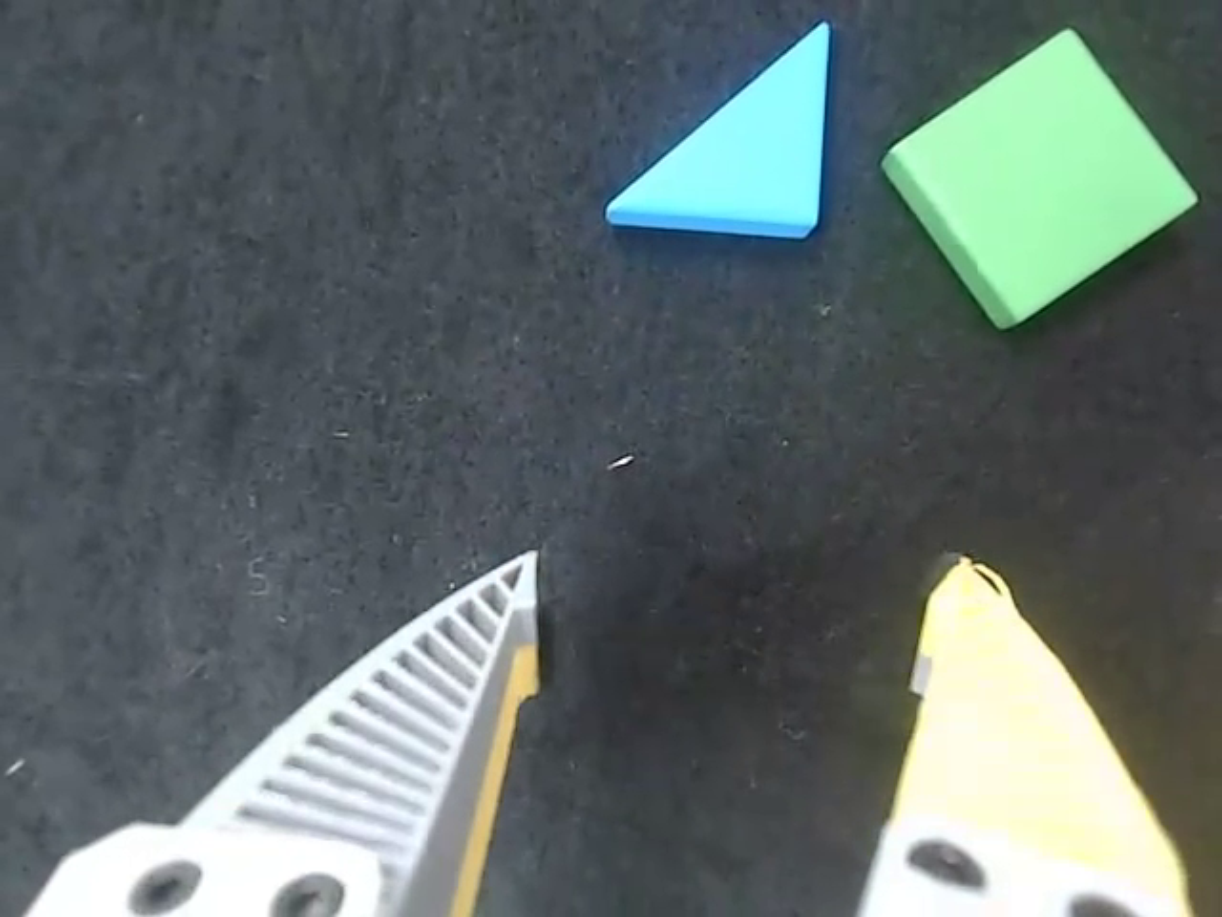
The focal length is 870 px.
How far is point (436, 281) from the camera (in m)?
0.149
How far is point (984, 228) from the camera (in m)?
0.138
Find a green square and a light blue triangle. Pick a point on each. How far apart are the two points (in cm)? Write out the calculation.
Green square: pixel (1039, 172), depth: about 13.8 cm
Light blue triangle: pixel (736, 161), depth: about 14.0 cm
Difference across the image: about 4.8 cm
Depth difference = 14.0 - 13.8 = 0.2 cm
Distance = sqrt(difference across the image^2 + depth difference^2) = sqrt(4.8^2 + 0.2^2) = 4.8 cm
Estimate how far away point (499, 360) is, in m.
0.148
